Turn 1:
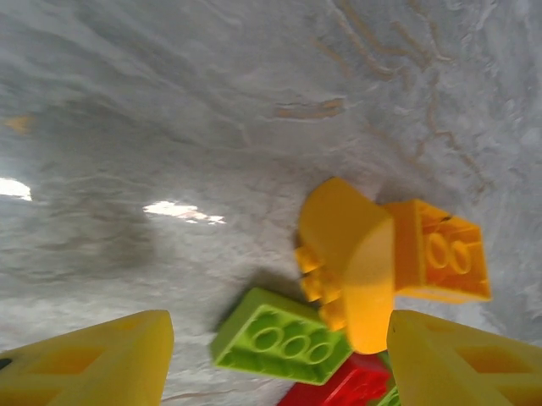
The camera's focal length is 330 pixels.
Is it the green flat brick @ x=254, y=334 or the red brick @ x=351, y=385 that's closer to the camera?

In the comparison between the green flat brick @ x=254, y=334 and the red brick @ x=351, y=385, the closer to the camera is the green flat brick.

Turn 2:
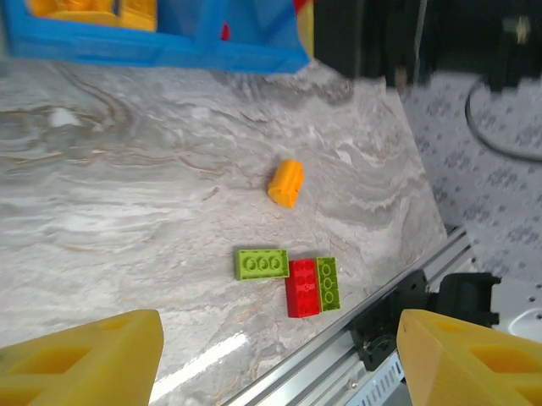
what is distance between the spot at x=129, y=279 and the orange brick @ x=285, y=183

The estimated distance from the orange brick @ x=285, y=183 to the spot at x=129, y=279 is 18.8 cm.

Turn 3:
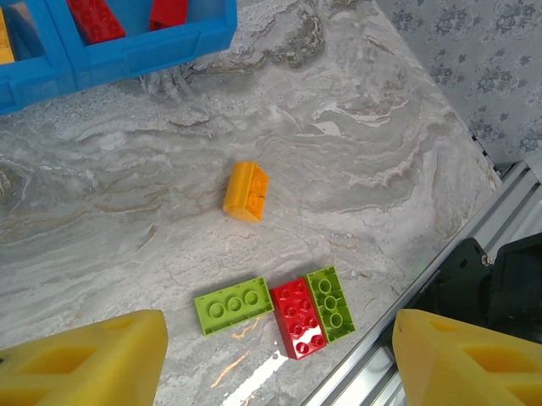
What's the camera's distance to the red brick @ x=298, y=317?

The red brick @ x=298, y=317 has a depth from the camera of 29.3 cm.

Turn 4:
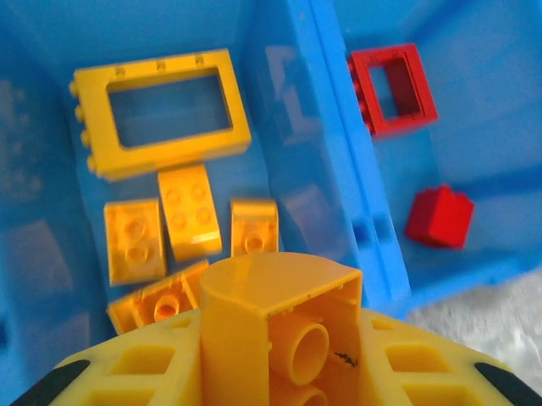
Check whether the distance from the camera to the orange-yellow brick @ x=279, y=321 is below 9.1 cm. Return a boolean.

true

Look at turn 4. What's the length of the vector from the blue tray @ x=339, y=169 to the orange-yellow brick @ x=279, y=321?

A straight line from the blue tray @ x=339, y=169 to the orange-yellow brick @ x=279, y=321 would be 9.0 cm long.

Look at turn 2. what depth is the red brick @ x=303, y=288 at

The depth of the red brick @ x=303, y=288 is 37.6 cm.

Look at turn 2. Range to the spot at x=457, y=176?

The z-distance from the camera to the spot at x=457, y=176 is 68.1 cm.

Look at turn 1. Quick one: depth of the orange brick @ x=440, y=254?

From where the picture was taken, the orange brick @ x=440, y=254 is about 12.4 cm away.

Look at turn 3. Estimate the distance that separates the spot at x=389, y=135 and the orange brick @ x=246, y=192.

As the crow flies, the spot at x=389, y=135 to the orange brick @ x=246, y=192 is 23.8 cm.

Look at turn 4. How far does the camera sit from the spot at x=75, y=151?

The range from the camera to the spot at x=75, y=151 is 22.1 cm.

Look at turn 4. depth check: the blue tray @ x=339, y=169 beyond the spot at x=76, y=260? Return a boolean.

false

